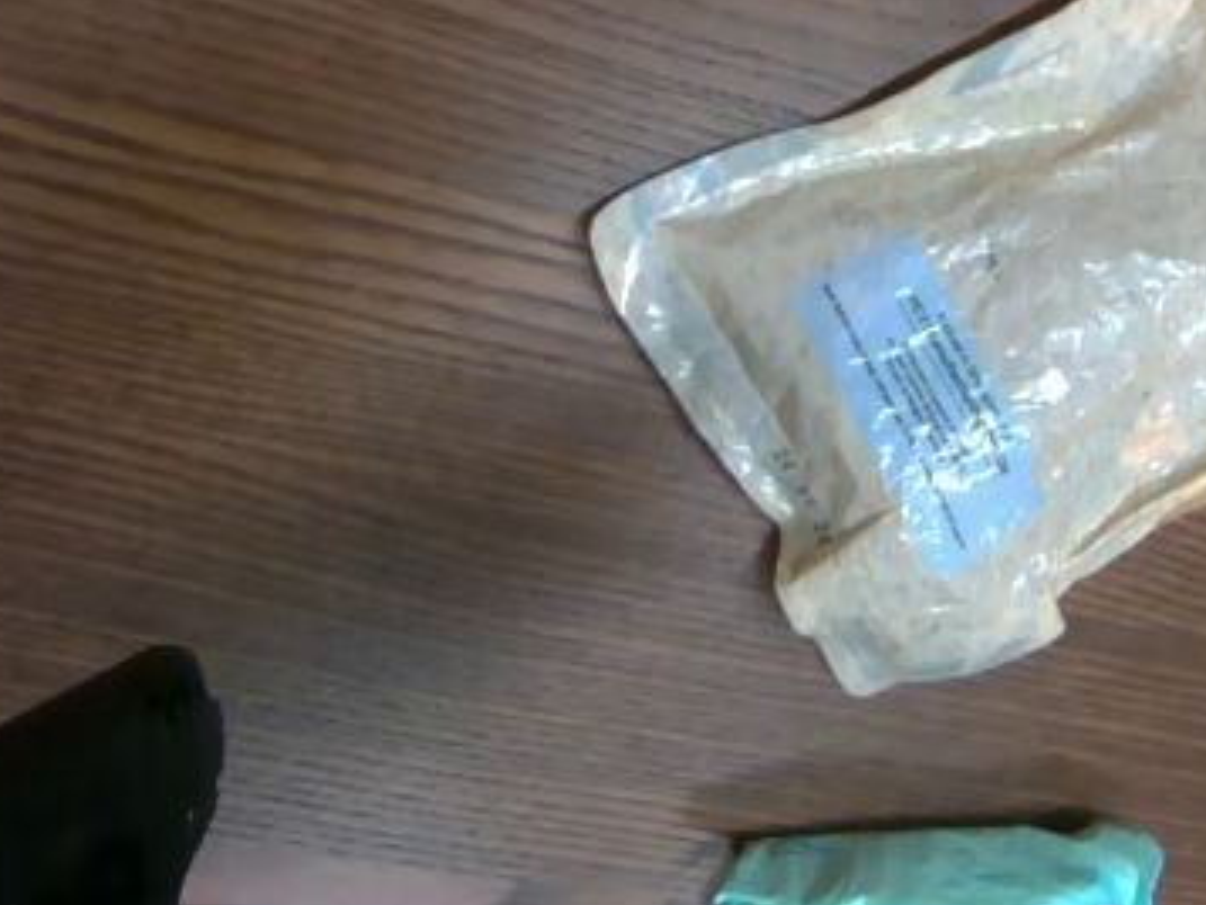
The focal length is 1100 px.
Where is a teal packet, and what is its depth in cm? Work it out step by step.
Location: (981, 879)
Edge pixels: (727, 877), (1157, 877)
Size in the image = 1157 - 727 = 430 px
Actual size ≈ 11.3 cm
Depth = focal length · actual size / size in the image = 1100 · 11.3 / 430 = 28.9 cm
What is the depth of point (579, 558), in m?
0.27
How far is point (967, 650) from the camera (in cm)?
27.2
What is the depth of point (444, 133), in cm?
25.7
